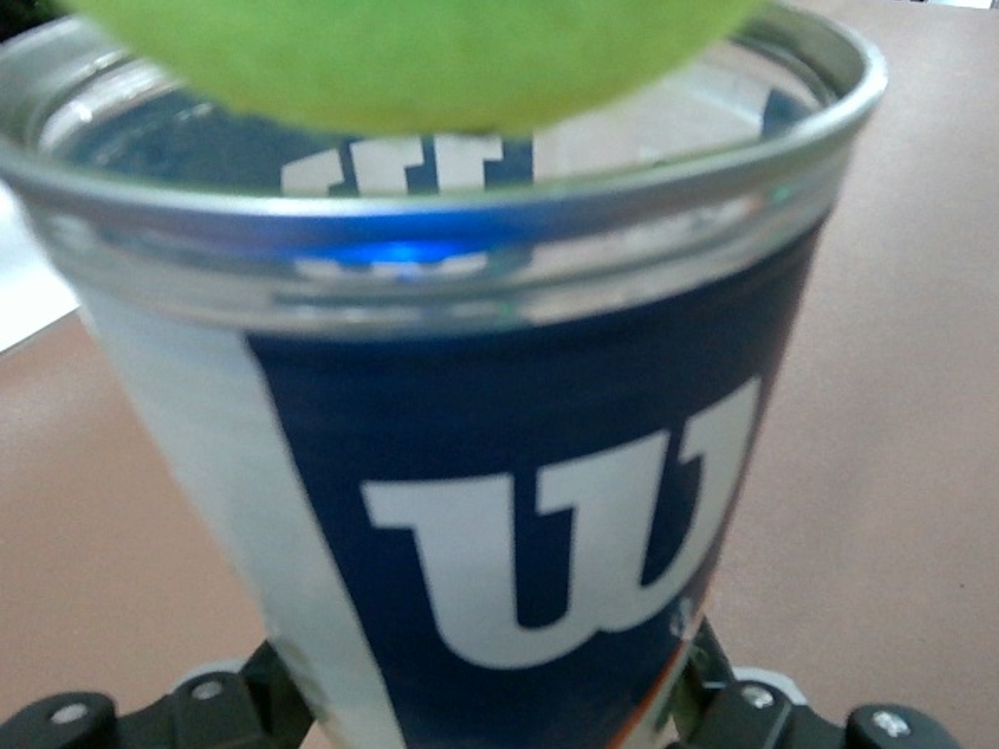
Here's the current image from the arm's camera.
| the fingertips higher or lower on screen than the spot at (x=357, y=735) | Higher. |
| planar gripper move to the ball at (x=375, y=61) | Left 0.9 inches; up 5.2 inches. |
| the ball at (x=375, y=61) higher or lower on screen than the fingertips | Higher. |
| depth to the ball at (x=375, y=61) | 5.1 inches. |
